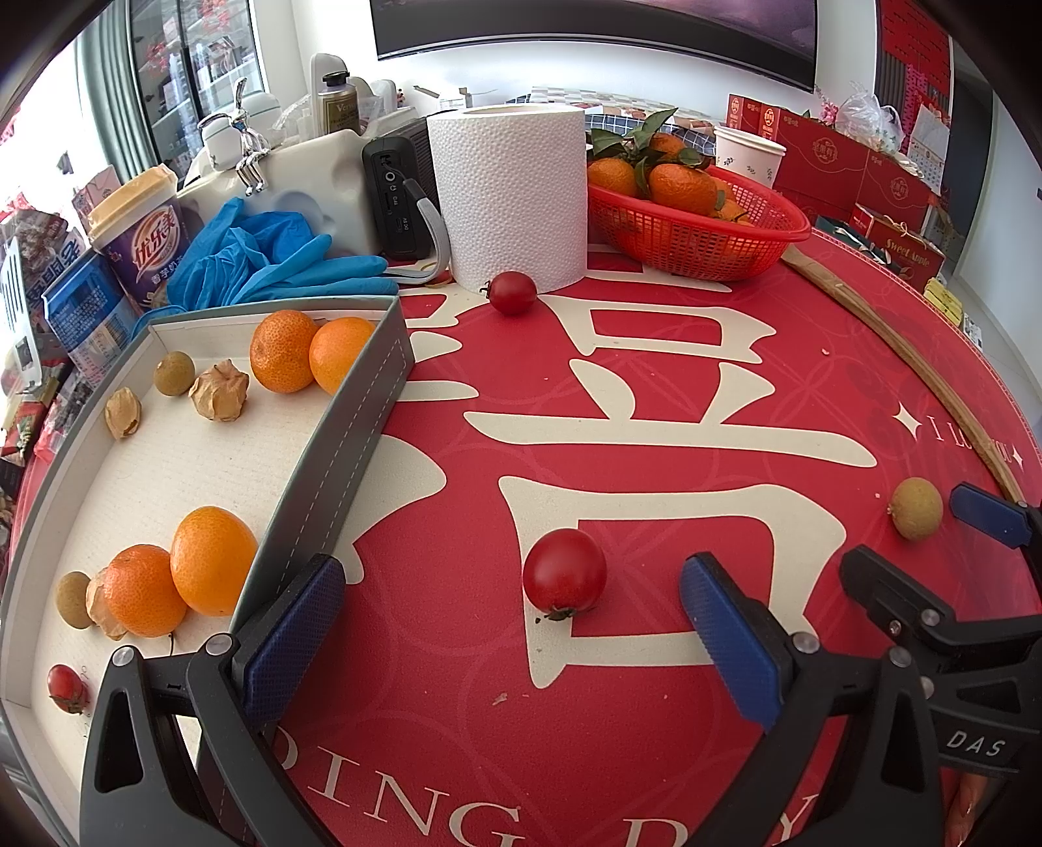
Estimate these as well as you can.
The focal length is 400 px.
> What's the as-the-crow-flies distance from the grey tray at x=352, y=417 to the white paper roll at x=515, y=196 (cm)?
about 12.2 centimeters
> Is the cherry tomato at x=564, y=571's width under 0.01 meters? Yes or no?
no
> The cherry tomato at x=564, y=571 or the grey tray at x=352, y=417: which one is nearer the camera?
the cherry tomato
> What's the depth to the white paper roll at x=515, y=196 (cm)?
about 15.7 centimeters
